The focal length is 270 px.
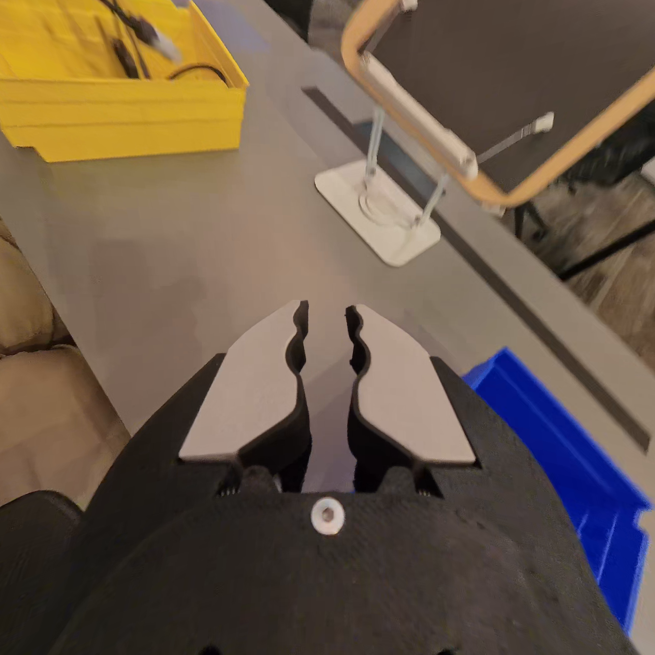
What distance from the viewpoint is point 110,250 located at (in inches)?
13.41

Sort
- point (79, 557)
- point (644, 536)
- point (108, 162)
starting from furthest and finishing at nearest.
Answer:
point (108, 162)
point (644, 536)
point (79, 557)

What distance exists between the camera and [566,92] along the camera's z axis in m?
0.304

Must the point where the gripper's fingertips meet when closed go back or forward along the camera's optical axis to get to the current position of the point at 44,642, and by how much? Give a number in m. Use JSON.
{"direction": "back", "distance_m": 0.104}

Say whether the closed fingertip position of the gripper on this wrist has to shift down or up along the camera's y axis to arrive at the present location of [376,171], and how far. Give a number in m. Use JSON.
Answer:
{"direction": "up", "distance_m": 0.307}

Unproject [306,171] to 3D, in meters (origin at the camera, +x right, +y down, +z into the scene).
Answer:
(-0.039, -0.288, 0.507)

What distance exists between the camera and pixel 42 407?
279mm

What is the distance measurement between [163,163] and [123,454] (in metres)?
0.499

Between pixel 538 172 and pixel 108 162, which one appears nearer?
pixel 538 172

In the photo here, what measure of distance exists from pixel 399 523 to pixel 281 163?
56.6 cm

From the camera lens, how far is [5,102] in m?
0.295

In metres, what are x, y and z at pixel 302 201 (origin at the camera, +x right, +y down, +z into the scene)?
(-0.044, -0.216, 0.471)

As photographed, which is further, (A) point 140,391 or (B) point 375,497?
(A) point 140,391

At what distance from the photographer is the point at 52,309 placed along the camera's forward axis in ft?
1.209

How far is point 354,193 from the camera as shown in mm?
513

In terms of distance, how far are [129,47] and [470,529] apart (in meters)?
0.698

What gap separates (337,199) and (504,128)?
25.5 centimetres

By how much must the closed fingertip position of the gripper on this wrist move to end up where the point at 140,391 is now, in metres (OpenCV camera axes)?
(-0.195, 0.077, 0.144)

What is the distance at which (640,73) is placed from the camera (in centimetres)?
28.4

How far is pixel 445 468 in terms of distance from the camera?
2.41 inches

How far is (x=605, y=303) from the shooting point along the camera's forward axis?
185.3 centimetres

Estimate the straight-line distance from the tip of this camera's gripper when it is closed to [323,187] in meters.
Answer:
0.428

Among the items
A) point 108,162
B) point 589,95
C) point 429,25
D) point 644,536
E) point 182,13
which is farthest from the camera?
point 182,13

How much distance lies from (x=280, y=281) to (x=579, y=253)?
2.570 meters

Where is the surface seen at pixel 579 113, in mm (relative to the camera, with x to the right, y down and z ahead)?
(276, -235, 301)

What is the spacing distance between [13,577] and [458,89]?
58.9cm

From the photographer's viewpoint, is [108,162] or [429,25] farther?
[108,162]
